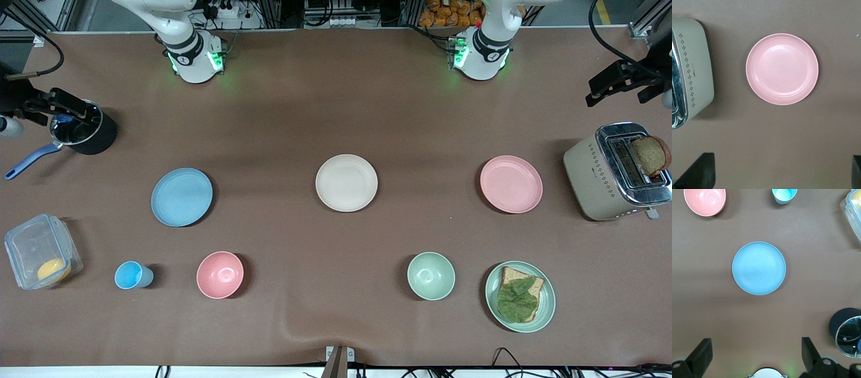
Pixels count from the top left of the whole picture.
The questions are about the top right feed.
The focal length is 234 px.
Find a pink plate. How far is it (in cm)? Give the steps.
Pixel: (783, 69)
Edge pixels: (778, 33), (785, 105)
Size in pixels = √((785 − 778)² + (105 − 33)²) = 72 px
Real size ≈ 20.2 cm
Distance from the camera = focal length × real size / size in pixels = 234 × 20.2 / 72 = 65.7 cm
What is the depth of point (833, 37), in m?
0.637
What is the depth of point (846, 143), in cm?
69.9
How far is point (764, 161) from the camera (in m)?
0.722
